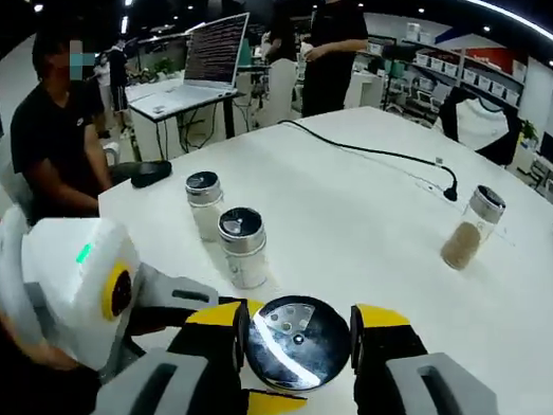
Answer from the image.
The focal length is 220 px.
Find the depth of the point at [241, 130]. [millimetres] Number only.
2072
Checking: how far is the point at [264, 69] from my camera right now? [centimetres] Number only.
166.8
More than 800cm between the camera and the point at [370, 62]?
no
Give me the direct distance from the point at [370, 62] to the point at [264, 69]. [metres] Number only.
4.154
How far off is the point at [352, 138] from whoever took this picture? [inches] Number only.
24.1
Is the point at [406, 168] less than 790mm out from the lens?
yes
